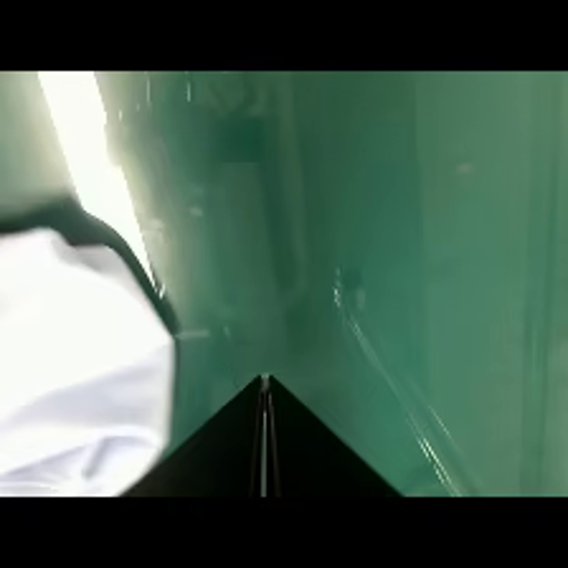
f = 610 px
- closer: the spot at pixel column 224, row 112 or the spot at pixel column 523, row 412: The spot at pixel column 224, row 112.
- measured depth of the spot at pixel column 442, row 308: 355 millimeters.
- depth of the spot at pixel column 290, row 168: 310 millimeters.
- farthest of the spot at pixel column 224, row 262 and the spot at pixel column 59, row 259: The spot at pixel column 224, row 262.
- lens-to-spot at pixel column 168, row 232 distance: 315 millimeters.
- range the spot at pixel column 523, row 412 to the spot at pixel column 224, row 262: 224 millimeters.
